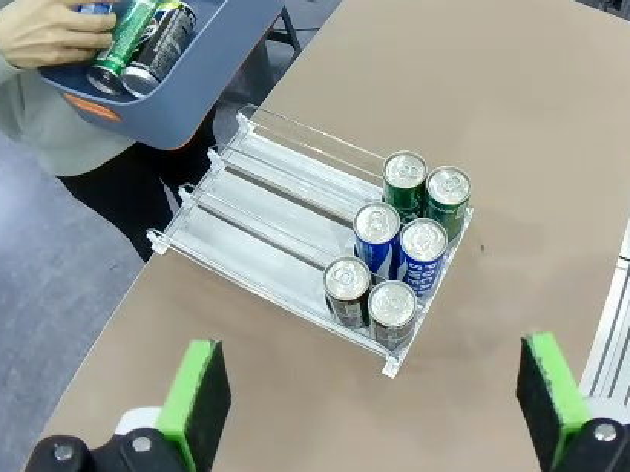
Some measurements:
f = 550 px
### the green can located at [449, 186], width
Around 4.5cm across.

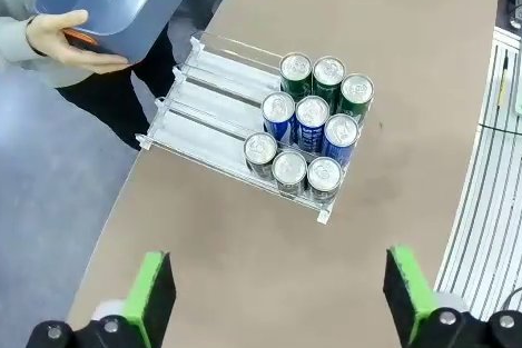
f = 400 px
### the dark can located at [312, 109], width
Around 4.2cm across.

